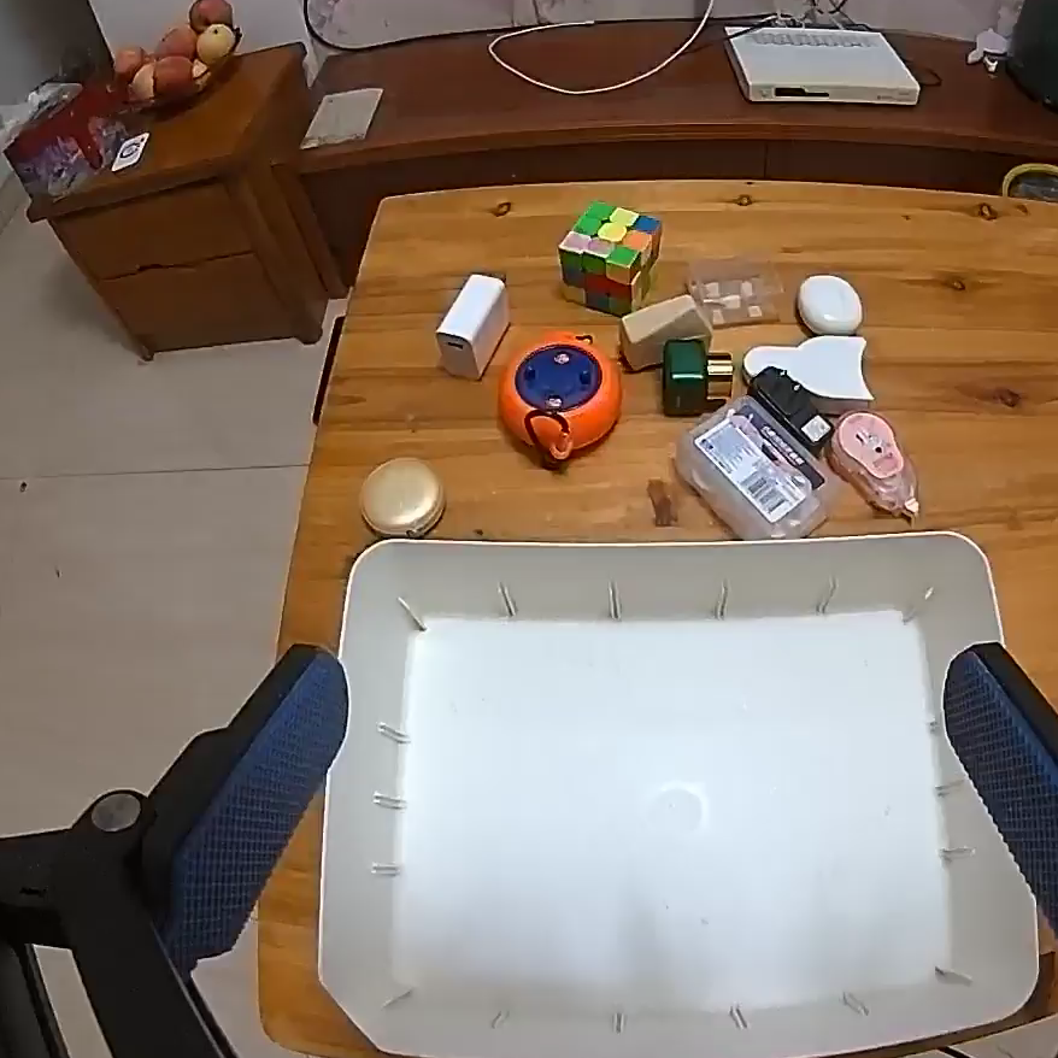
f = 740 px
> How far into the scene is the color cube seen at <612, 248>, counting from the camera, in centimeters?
53.3
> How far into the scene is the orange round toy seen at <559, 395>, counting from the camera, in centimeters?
48.6
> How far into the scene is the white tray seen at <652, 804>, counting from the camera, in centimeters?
38.7
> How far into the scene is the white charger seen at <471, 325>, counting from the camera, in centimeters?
51.0
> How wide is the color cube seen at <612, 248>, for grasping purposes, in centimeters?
7.2
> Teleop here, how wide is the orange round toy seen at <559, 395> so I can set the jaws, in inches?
3.1
